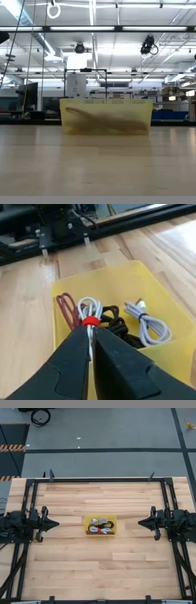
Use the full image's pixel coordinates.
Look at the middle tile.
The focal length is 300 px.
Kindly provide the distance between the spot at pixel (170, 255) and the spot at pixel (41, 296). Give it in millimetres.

254 mm

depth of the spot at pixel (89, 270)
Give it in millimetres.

582 mm

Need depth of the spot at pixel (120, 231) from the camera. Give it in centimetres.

74.1 cm

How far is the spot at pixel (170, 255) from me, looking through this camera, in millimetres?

565 mm

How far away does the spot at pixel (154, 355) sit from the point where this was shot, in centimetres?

26.0 cm

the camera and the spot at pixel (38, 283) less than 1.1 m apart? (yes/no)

Yes

